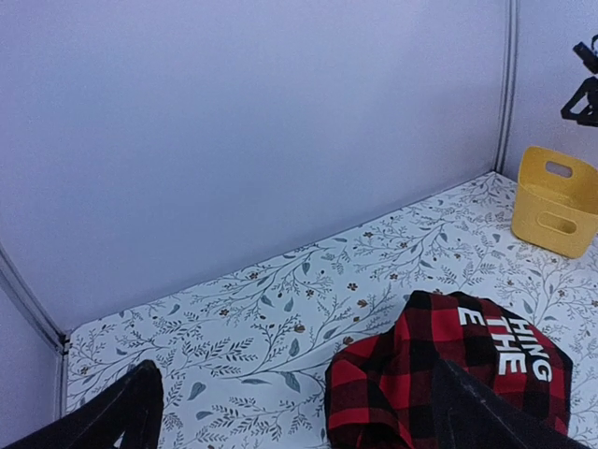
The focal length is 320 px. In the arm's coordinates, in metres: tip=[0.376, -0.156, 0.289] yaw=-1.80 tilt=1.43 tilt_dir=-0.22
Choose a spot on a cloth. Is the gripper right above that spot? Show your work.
Cloth: at (378, 379)
Spot straight below the gripper: below the image
Offset right in the image: about 0.069 m
Offset up in the image: about 0.114 m
Image right, in the arm's axes = (cos(yaw), sin(yaw)) = (cos(-1.80), sin(-1.80)) = (-0.227, -0.974)
Image up, in the arm's axes = (-sin(yaw), cos(yaw)) = (0.974, -0.227)
Move = offset right * image right + offset up * image up = 0.069 * (-0.227, -0.974) + 0.114 * (0.974, -0.227) = (0.095, -0.093) m
Target = tip + move = (0.376, -0.156) + (0.095, -0.093) = (0.471, -0.249) m
Length of the move = sqrt(0.095^2 + (-0.093)^2) = 0.133 m
Lined up (within 0.02 m)? 0.133 >= 0.02, so no
